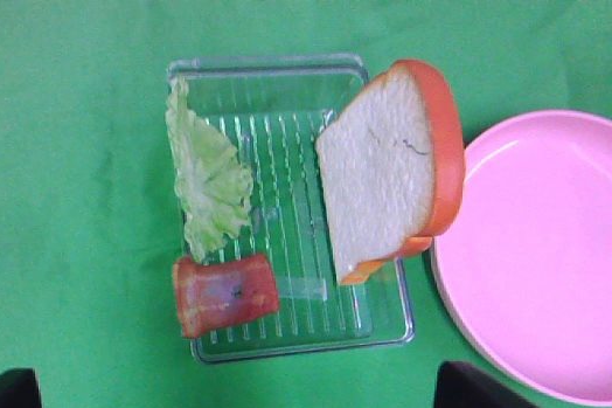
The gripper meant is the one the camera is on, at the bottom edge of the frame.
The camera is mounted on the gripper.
Estimate how far the tray seen at [273, 104] sits to the left or right of the gripper tips. Use millimeters. -> Best guess: 32 mm to the right.
Is the lettuce right of the gripper or left of it? -> I'd say left.
What is the up/down distance the TCP must travel in the tool frame to align with the tray seen at [273, 104] in millimeters? -> Go 27 mm up.
